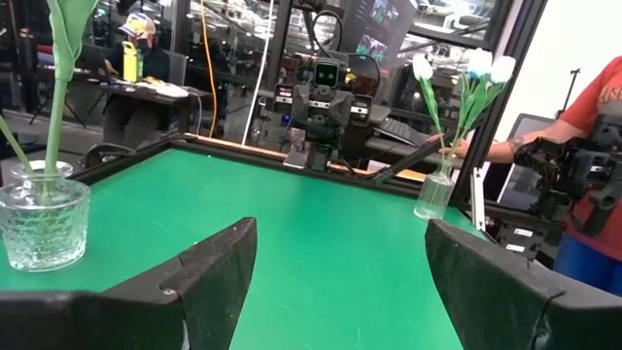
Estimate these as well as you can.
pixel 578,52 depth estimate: 290.9 cm
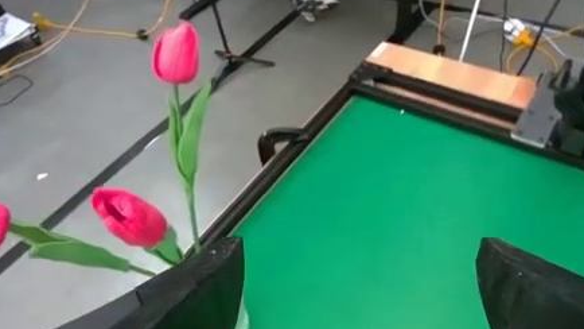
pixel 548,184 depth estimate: 59.3 cm
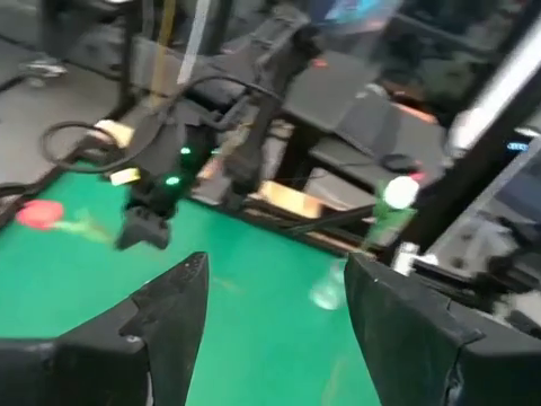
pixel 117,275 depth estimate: 61.7 cm
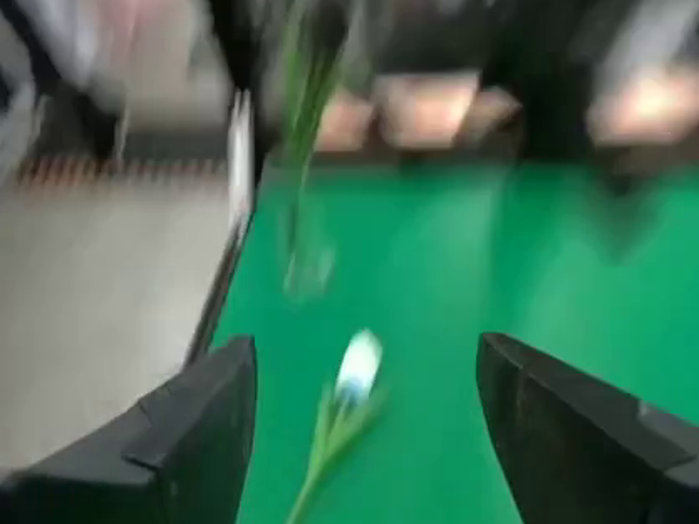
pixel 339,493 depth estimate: 48.5 cm
